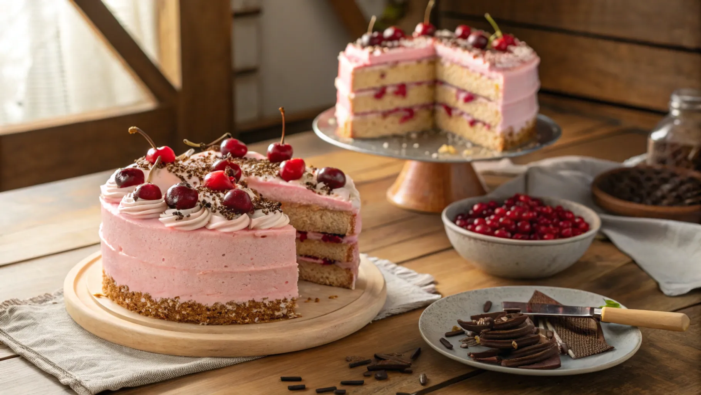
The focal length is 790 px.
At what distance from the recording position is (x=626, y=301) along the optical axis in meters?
2.14

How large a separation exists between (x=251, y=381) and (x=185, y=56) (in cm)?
290

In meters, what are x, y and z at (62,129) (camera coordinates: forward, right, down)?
(4.00, -1.46, -0.35)

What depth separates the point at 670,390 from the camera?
1.69m

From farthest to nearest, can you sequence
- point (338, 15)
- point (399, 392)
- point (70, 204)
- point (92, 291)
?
point (338, 15), point (70, 204), point (92, 291), point (399, 392)

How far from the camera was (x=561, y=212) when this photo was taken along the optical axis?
2.35 metres

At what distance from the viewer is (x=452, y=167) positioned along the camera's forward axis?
2.79 meters

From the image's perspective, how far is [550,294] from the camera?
2.00m

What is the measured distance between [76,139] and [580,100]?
273cm

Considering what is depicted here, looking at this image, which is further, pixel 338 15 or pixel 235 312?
pixel 338 15

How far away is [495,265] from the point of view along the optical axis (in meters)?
2.19

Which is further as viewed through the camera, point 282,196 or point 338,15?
point 338,15

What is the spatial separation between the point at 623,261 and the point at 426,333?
895 millimetres

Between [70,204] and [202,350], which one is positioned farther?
[70,204]

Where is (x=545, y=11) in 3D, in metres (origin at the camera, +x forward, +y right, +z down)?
(4.42, 1.09, -1.04)

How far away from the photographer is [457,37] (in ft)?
10.3

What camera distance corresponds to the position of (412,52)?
3.04 metres

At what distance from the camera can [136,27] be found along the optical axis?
14.2ft

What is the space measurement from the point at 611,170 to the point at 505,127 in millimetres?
402

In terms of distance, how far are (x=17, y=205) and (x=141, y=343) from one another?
3.81ft

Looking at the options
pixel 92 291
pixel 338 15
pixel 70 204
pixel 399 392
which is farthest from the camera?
pixel 338 15

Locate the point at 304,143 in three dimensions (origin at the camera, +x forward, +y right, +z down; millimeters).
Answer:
(3576, -207, -245)

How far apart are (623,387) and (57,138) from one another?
3.18m
